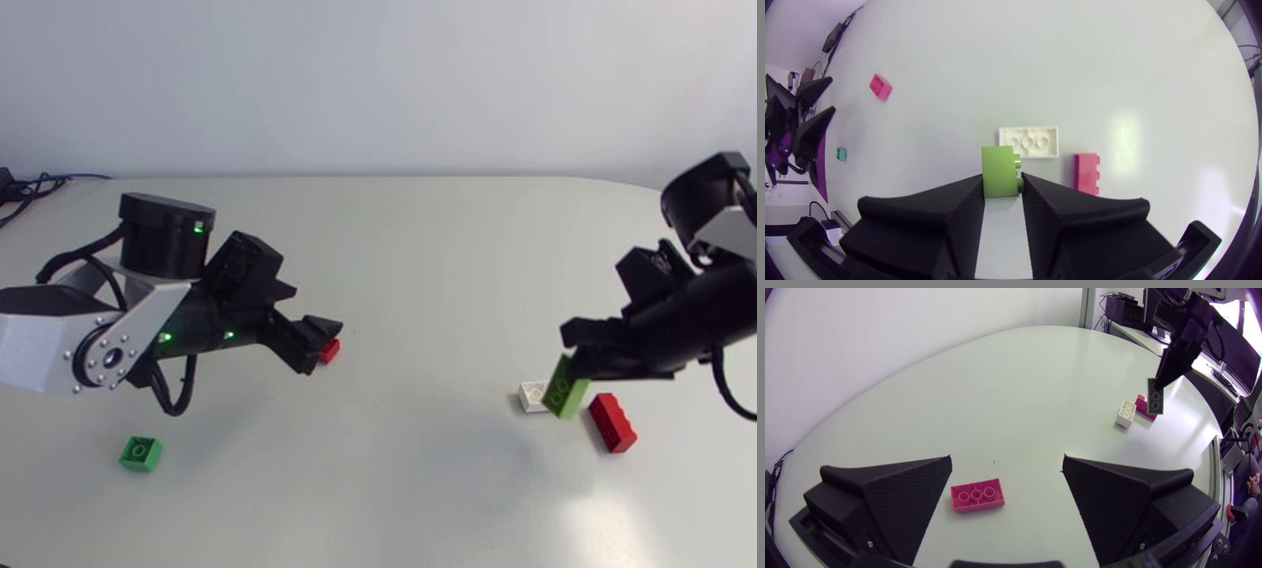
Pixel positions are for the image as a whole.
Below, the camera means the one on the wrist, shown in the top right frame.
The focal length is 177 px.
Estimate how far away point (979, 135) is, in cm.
22.5
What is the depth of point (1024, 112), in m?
0.213
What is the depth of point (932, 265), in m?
0.033
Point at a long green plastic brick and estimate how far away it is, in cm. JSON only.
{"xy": [999, 173], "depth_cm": 11.6}
